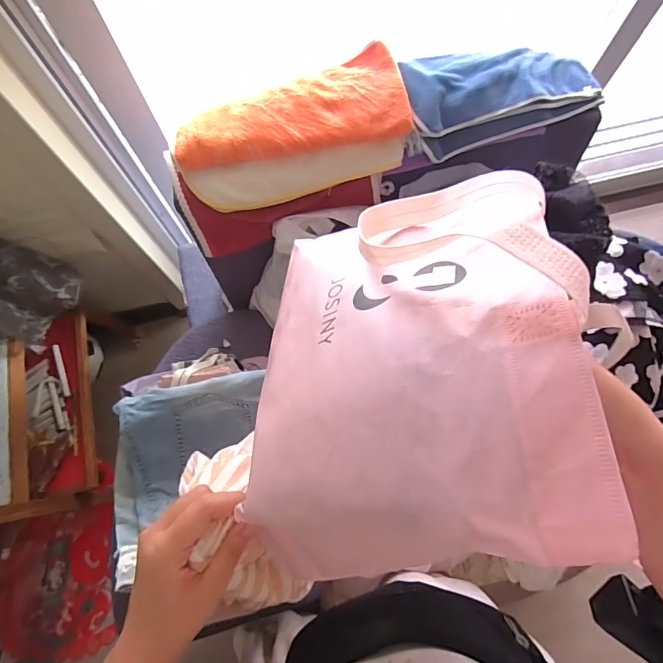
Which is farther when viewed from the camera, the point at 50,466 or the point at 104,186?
the point at 50,466

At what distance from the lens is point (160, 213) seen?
107.8 centimetres

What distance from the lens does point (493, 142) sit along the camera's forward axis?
0.71 m

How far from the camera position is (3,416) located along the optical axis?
2.879ft

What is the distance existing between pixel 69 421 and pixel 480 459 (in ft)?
3.63

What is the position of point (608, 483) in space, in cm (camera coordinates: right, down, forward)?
(11.4, 6.3, 17.4)

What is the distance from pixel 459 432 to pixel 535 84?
0.71 meters

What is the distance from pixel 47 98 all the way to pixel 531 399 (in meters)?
0.86

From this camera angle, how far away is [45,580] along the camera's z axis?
1.14 metres

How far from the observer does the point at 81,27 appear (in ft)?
2.18

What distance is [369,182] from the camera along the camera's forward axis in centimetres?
74.4

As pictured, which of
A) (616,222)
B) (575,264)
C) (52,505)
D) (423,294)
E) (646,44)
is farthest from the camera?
(646,44)

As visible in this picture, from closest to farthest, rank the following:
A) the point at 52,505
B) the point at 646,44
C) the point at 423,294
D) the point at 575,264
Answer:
the point at 575,264 < the point at 423,294 < the point at 52,505 < the point at 646,44

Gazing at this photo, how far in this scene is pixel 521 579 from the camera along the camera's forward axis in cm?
79.3

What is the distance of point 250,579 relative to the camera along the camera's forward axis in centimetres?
33.3

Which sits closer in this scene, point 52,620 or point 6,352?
point 6,352

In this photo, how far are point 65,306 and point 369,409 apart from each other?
1.02m

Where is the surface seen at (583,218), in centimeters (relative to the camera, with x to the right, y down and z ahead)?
(18.9, -8.4, 31.6)

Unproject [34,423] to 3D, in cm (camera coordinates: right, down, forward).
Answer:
(-71.6, 22.2, 101.6)

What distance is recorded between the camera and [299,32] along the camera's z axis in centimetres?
95.3

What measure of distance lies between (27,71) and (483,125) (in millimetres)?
726

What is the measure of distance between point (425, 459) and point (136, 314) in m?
1.32

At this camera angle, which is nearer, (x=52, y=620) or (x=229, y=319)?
(x=229, y=319)
